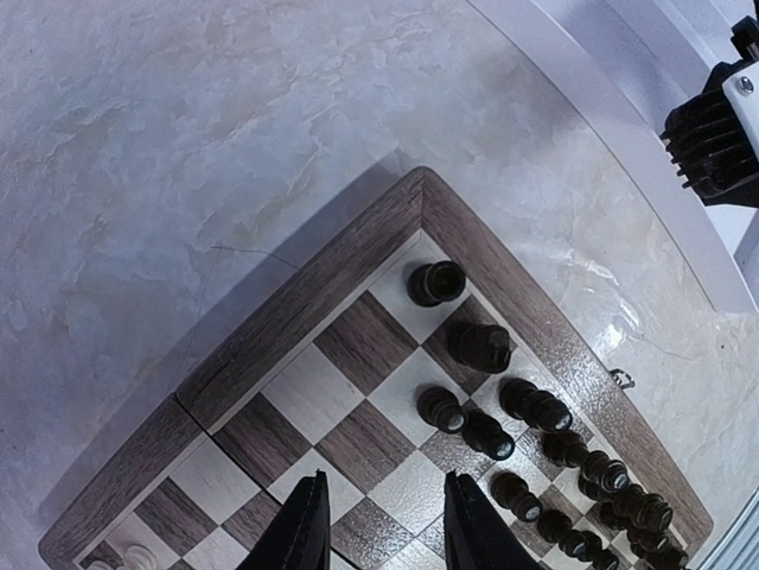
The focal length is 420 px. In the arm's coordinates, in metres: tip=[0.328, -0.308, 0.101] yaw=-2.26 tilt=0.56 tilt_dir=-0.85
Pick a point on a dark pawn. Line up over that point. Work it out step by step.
Dark pawn: at (483, 434)
Spot straight below the gripper: (368, 429)
Offset right in the image ≈ 0.043 m
Offset up in the image ≈ -0.002 m
Image right, in the arm's axes = (cos(yaw), sin(yaw)) = (cos(-2.26), sin(-2.26)) = (-0.636, -0.772)
Image up, in the arm's axes = (-sin(yaw), cos(yaw)) = (0.772, -0.636)
Move = offset right · image right + offset up · image up = 0.043 · (-0.636, -0.772) + (-0.002) · (0.772, -0.636) = (-0.029, -0.032) m
Target = tip + move = (0.328, -0.308) + (-0.029, -0.032) = (0.299, -0.340) m
Length of the move = √((-0.029)² + (-0.032)²) = 0.043 m
Lined up to begin with (within 0.02 m)? 0.043 ≥ 0.02, so no
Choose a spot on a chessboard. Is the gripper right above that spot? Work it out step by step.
Chessboard: at (312, 388)
Spot straight below the gripper: (368, 429)
Offset right in the image ≈ -0.022 m
Offset up in the image ≈ 0.017 m
Image right, in the arm's axes = (cos(yaw), sin(yaw)) = (cos(-2.26), sin(-2.26)) = (-0.636, -0.772)
Image up, in the arm's axes = (-sin(yaw), cos(yaw)) = (0.772, -0.636)
Move = offset right · image right + offset up · image up = -0.022 · (-0.636, -0.772) + 0.017 · (0.772, -0.636) = (0.027, 0.006) m
Target = tip + move = (0.328, -0.308) + (0.027, 0.006) = (0.355, -0.302) m
Length of the move = √(0.027² + 0.006²) = 0.028 m
Lined up (within 0.02 m)? 0.028 ≥ 0.02, so no
